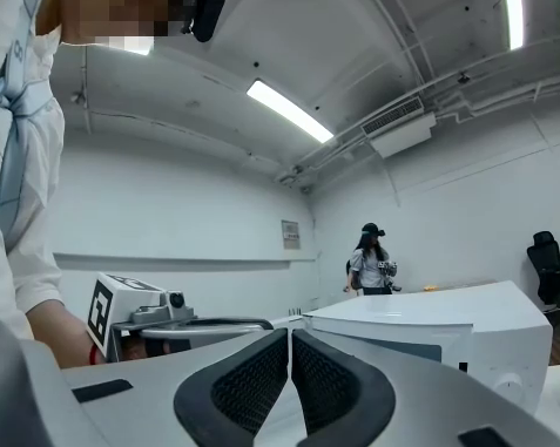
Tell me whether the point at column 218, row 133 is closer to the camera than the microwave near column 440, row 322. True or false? False.
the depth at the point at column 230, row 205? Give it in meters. The camera is 2.593 meters from the point at column 230, row 205.
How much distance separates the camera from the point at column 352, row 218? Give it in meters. 2.991 meters from the camera.
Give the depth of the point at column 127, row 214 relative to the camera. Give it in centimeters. The point at column 127, row 214 sits about 171.3 centimeters away.
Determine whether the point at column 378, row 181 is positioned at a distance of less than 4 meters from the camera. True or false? True.
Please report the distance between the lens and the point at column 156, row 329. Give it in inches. 4.5 inches, roughly.
